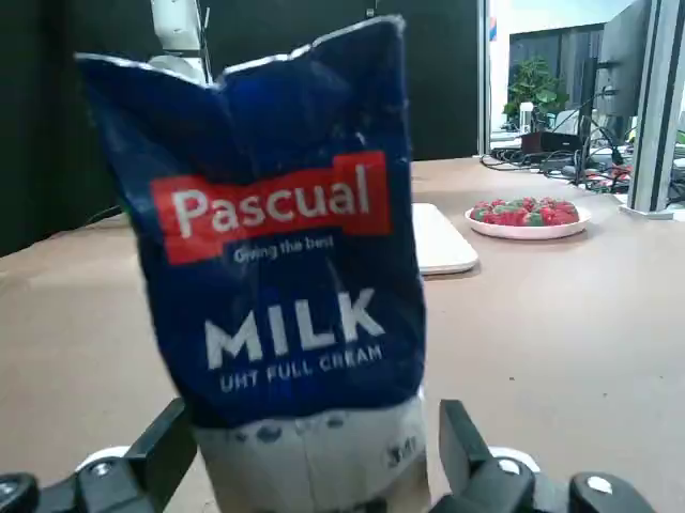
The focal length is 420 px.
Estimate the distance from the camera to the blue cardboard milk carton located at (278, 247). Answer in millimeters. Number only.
99
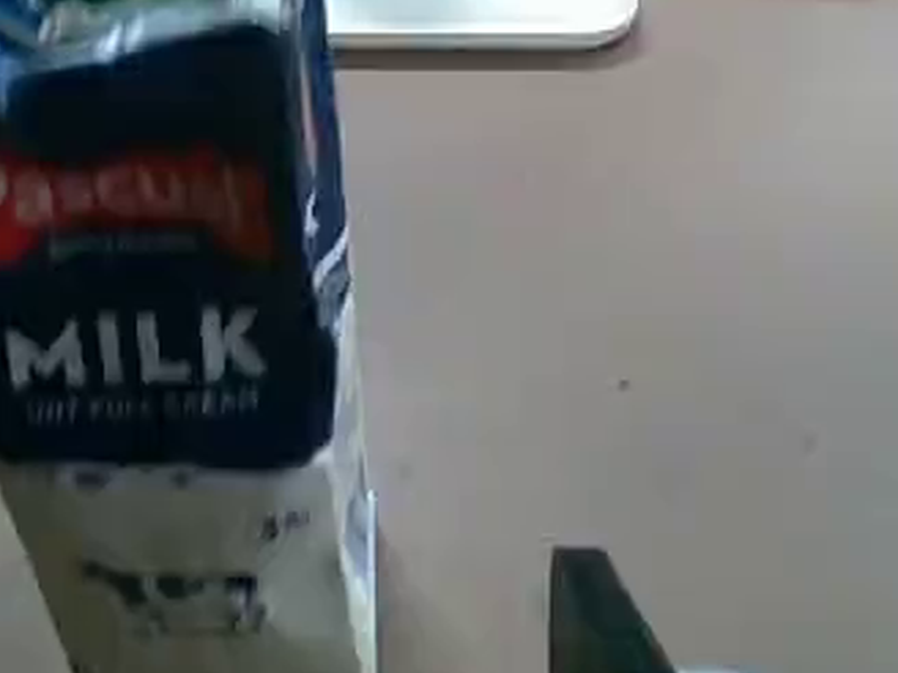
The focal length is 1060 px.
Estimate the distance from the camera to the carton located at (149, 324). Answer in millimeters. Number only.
174
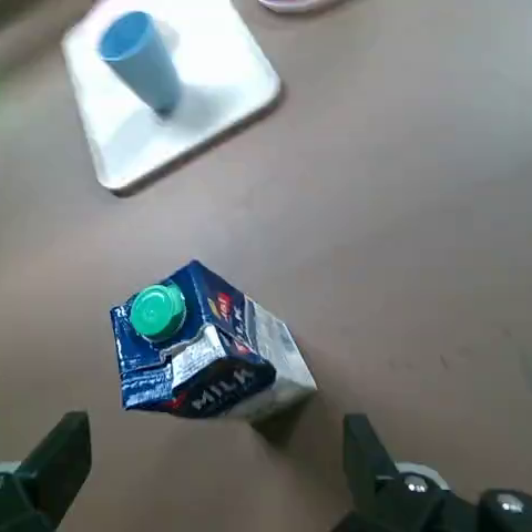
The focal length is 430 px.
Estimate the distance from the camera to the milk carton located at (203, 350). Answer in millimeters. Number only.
229
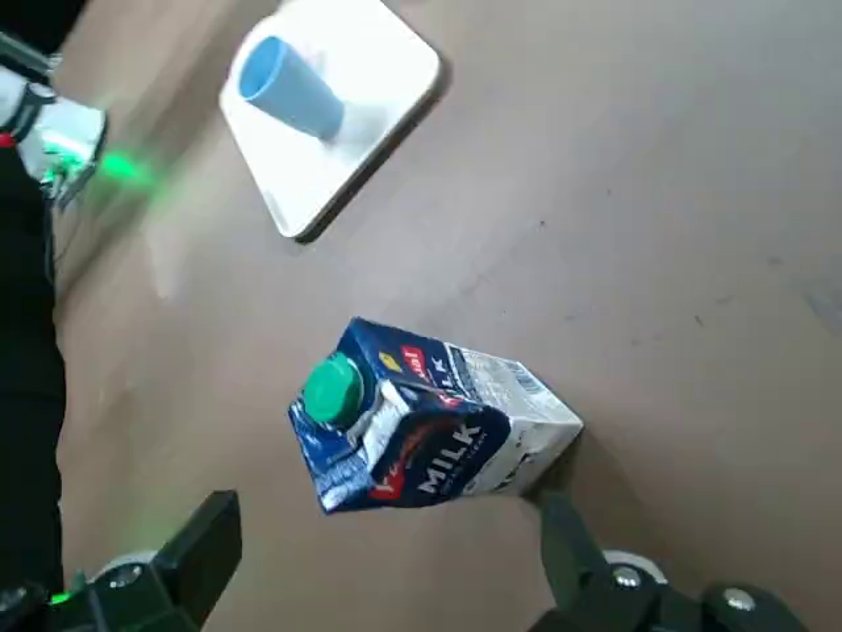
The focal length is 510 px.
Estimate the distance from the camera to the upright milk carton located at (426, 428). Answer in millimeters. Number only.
230
